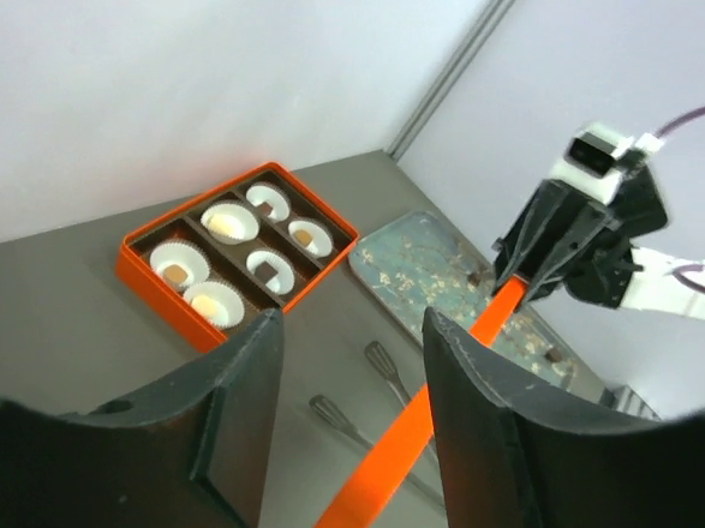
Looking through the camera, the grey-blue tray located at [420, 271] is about 0.88 meters away.
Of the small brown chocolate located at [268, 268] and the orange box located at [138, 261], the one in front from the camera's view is the orange box.
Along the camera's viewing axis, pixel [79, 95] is 0.46 meters out.
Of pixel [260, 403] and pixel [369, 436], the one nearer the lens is pixel [260, 403].
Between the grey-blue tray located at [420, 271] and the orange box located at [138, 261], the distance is 0.50 meters.
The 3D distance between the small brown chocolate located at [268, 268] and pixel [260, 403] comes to 0.59 meters.
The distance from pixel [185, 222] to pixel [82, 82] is 0.22 meters.
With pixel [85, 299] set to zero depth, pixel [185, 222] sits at 0.08 meters.
